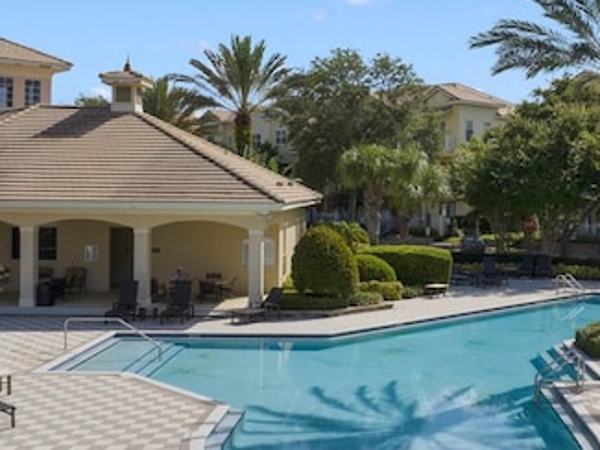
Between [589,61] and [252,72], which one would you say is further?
[252,72]

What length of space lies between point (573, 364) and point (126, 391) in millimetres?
9754

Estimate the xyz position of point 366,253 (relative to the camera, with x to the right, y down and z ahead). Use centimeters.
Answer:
(245, 104, 3114)

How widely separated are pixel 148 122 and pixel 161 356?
1274 cm

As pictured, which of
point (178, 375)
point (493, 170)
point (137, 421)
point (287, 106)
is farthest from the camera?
point (287, 106)

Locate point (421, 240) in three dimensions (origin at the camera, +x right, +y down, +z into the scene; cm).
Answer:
(821, 106, 5681)

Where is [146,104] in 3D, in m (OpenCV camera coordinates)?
(-7.81, -6.28, 45.11)

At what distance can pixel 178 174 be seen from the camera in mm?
28111

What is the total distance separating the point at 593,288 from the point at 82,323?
19.2 m

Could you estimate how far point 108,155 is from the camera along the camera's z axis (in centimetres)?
2971

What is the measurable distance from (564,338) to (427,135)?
1073 inches

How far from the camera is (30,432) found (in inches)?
578

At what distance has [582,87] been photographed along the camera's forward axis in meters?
40.5

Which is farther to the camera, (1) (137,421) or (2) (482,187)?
(2) (482,187)

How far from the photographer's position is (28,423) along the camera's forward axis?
15.3 meters

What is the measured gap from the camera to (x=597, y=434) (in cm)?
1354

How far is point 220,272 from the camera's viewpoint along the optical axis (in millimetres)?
30894

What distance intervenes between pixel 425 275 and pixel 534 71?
487 inches

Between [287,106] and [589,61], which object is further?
[287,106]

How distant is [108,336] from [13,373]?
4.52 m

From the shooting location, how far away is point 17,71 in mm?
34644

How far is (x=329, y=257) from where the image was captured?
26.4 meters

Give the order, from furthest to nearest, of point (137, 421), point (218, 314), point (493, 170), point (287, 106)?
1. point (287, 106)
2. point (493, 170)
3. point (218, 314)
4. point (137, 421)
